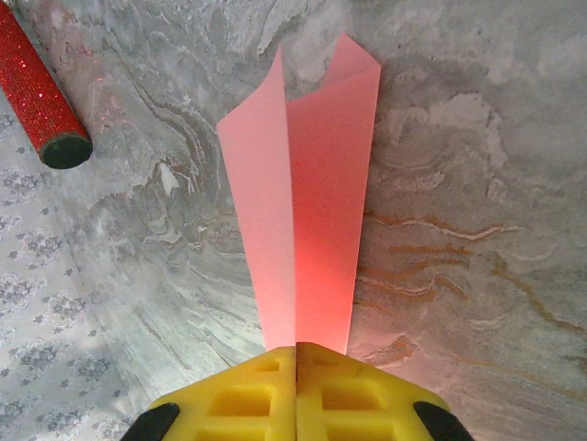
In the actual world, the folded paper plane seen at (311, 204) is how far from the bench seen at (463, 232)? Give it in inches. Around 1.9 in, point to point.
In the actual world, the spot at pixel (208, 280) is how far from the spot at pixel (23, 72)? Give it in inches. Around 10.0 in, point to point.
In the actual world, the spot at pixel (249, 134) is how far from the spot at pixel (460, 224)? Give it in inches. Around 3.2 in, point to point.
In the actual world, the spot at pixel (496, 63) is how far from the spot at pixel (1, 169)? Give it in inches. Around 30.5 in, point to point.
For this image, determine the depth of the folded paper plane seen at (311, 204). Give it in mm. The folded paper plane seen at (311, 204) sits about 119 mm away.
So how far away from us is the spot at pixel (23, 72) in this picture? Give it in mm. About 303 mm.
